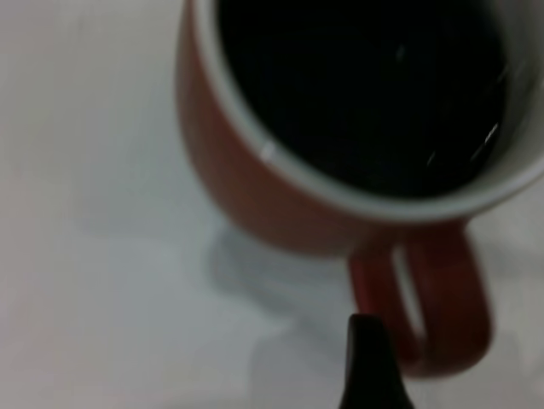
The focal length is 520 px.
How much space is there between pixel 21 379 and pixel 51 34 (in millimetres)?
119

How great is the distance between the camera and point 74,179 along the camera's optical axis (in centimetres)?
18.1

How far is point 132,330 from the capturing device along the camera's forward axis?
181 millimetres

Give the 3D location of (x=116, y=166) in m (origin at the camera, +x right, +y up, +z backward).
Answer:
(-0.055, 0.014, -0.183)

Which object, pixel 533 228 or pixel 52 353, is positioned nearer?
pixel 52 353

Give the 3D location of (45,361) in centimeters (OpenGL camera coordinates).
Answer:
(-7.7, -5.3, -17.6)

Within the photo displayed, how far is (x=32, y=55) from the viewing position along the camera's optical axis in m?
0.18

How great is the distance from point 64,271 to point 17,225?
22 millimetres

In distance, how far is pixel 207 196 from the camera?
18.7 centimetres

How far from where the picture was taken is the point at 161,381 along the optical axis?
7.12 inches

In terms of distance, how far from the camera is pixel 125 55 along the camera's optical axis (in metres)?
0.19

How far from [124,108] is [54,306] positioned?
2.85 inches

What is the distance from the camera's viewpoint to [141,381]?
0.18m

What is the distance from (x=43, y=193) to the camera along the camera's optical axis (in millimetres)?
179
